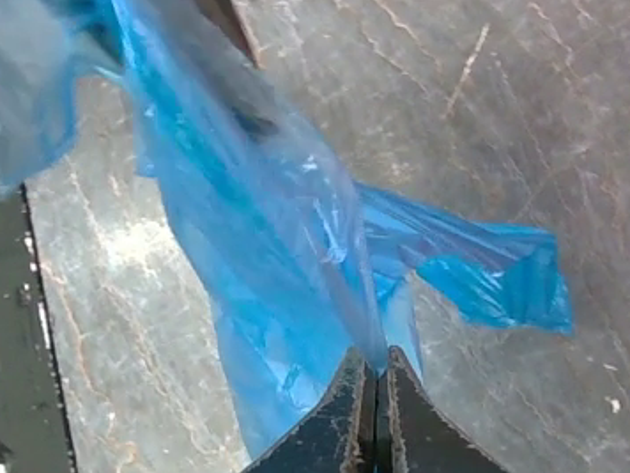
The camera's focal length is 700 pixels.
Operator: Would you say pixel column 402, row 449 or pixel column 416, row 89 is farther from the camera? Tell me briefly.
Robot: Pixel column 416, row 89.
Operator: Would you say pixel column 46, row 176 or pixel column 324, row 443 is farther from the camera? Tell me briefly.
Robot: Pixel column 46, row 176.
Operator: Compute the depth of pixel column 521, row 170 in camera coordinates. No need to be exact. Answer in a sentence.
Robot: It's about 44 centimetres away.
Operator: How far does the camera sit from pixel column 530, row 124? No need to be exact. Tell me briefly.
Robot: Depth: 44 centimetres.
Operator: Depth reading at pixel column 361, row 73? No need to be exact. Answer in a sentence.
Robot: That's 47 centimetres.
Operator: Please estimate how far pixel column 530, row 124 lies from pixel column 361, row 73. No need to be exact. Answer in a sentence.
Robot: I get 12 centimetres.
